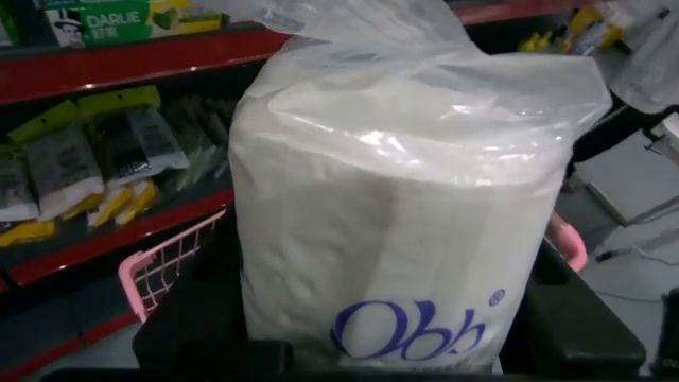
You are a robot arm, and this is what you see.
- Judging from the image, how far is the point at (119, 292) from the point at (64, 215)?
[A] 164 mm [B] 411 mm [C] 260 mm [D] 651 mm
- [B] 411 mm
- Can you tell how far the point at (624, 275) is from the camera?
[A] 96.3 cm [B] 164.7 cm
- [B] 164.7 cm
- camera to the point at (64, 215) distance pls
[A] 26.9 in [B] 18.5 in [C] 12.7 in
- [A] 26.9 in
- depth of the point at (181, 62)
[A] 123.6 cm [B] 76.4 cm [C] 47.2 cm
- [C] 47.2 cm
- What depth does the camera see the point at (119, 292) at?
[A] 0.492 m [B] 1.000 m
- [B] 1.000 m
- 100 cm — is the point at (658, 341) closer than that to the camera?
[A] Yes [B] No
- [B] No
